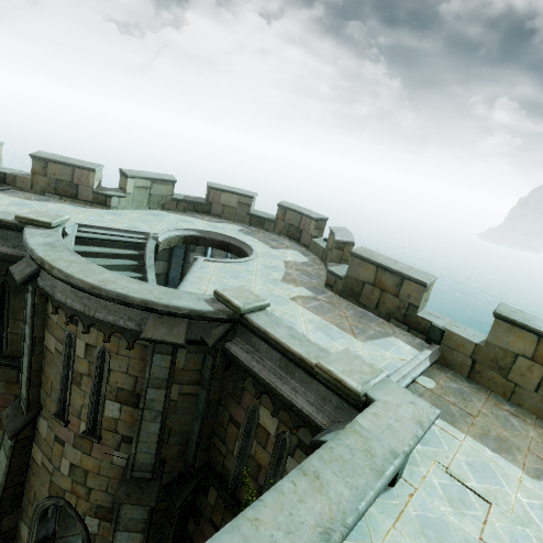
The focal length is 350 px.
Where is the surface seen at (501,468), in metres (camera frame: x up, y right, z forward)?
(-3.22, 3.81, 5.83)

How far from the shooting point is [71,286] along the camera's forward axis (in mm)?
8097

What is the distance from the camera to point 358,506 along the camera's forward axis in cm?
409

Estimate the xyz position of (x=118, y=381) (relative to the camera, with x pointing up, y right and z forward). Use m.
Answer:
(-2.57, -3.58, 8.89)

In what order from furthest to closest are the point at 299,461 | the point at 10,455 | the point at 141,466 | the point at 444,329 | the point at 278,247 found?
the point at 278,247 → the point at 10,455 → the point at 141,466 → the point at 444,329 → the point at 299,461

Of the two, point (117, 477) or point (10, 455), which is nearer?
point (117, 477)

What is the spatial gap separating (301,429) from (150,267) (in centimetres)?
706

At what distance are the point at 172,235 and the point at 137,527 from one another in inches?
331

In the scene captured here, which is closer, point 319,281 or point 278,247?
point 319,281

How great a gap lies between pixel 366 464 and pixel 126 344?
6.02 metres

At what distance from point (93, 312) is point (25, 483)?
6.72m

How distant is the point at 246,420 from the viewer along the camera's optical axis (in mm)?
8502

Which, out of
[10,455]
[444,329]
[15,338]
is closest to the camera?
[444,329]

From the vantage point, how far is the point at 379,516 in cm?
467

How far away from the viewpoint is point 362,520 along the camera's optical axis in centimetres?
457

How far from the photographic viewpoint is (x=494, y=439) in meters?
6.48

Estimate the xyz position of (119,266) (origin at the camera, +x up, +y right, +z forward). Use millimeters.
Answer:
(202, -4665, 11310)

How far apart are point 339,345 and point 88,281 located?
5.57 m

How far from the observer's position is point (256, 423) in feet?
27.1

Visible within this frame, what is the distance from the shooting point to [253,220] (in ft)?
54.2

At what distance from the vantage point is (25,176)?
44.4 feet

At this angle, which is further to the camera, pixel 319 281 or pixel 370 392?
pixel 319 281

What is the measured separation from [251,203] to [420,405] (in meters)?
12.2
